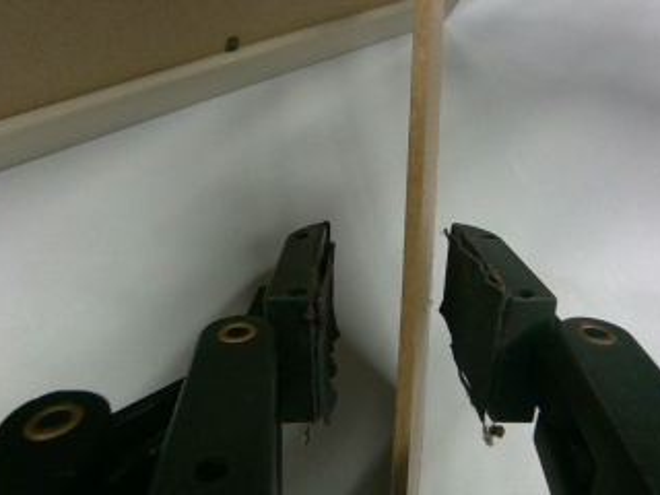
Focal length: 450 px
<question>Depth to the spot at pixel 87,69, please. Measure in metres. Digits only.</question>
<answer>0.149</answer>
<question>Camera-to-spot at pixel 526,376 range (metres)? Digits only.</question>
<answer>0.073</answer>
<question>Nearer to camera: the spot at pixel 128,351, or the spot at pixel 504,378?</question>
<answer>spot at pixel 504,378</answer>
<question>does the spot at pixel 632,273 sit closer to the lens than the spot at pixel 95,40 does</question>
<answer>Nope.</answer>
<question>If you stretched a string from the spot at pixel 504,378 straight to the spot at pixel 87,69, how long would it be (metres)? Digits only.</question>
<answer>0.155</answer>
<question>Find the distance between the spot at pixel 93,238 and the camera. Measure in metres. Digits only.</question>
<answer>0.152</answer>
